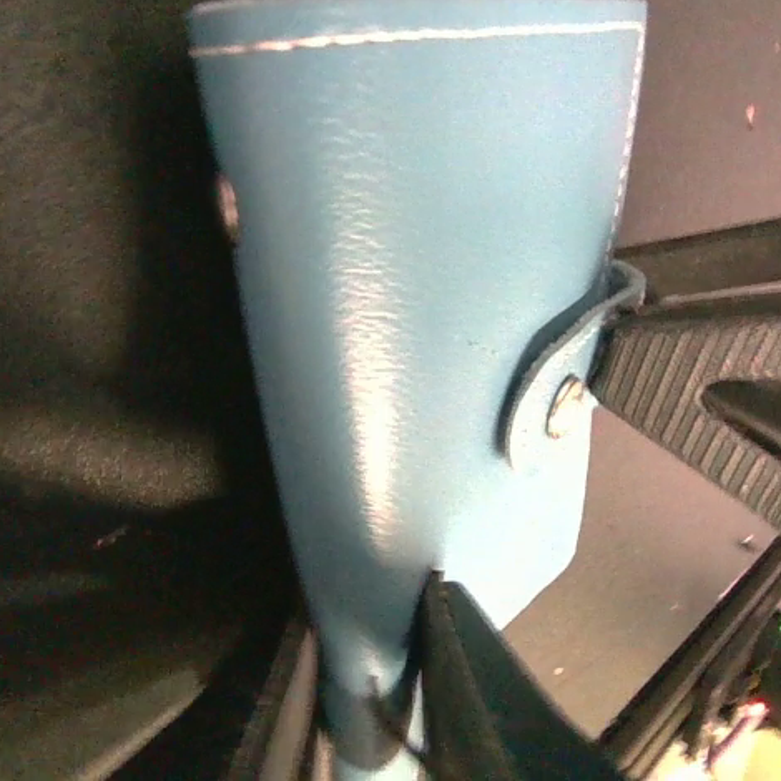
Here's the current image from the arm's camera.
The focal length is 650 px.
Operator: Which gripper-frame move puts the fingers right at the holder @ (399, 316), in mm? Answer in JSON. Use signs: + is right and down and forward.
Robot: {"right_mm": 3, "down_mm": -48, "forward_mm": -6}
